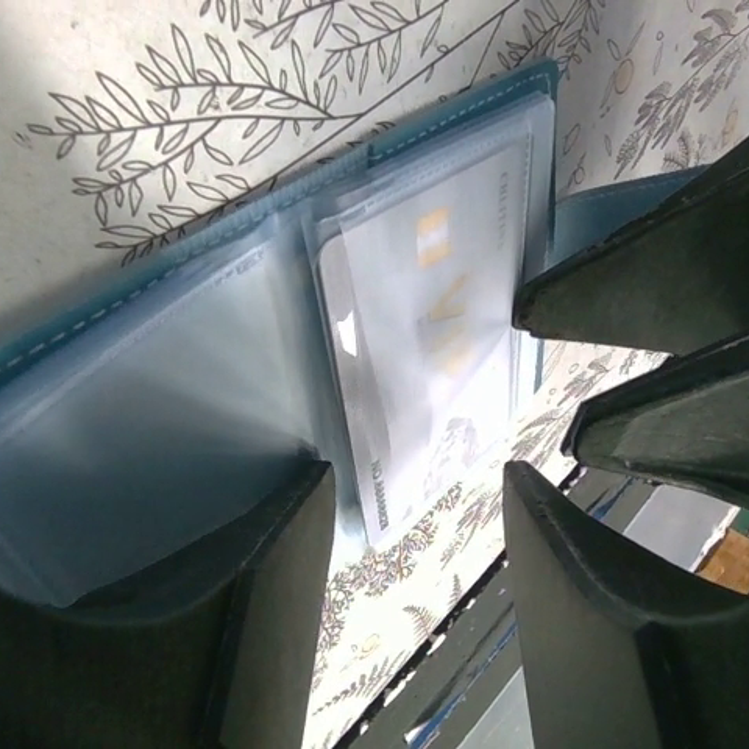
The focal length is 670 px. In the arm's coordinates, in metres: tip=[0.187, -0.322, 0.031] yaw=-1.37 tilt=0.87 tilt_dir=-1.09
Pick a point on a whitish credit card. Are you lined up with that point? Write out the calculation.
Whitish credit card: pixel (436, 336)
Spot straight below the gripper: (385, 444)
Offset right in the image ≈ 0.019 m
Offset up in the image ≈ 0.021 m
Image right, in the arm's axes = (cos(yaw), sin(yaw)) = (cos(-1.37), sin(-1.37)) = (0.199, -0.980)
Image up, in the arm's axes = (-sin(yaw), cos(yaw)) = (0.980, 0.199)
Move = offset right × image right + offset up × image up = 0.019 × (0.199, -0.980) + 0.021 × (0.980, 0.199) = (0.024, -0.014) m
New position = tip + move = (0.187, -0.322) + (0.024, -0.014) = (0.211, -0.336) m
Length of the move = √(0.024² + (-0.014)²) = 0.028 m
Lined up (within 0.02 m)? 0.028 ≥ 0.02, so no
